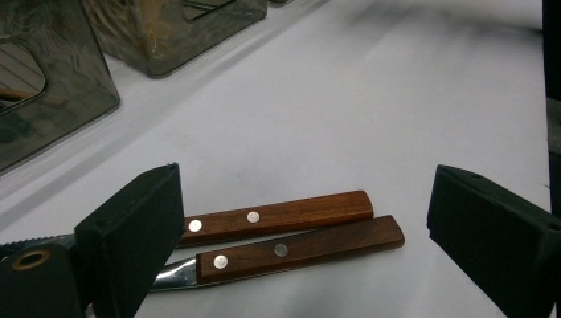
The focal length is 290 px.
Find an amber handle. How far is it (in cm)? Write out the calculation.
Pixel: (314, 248)
Endpoints: (198, 270), (400, 230)
Apparent size = √((400 - 198)² + (270 - 230)²) = 206 px
Physical size ≈ 9.6 cm
Distance from the camera = focal length · physical size / apparent size = 290 · 9.6 / 206 = 13.5 cm
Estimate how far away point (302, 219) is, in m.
0.140
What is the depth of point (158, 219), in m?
0.076
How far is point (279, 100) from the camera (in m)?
0.213
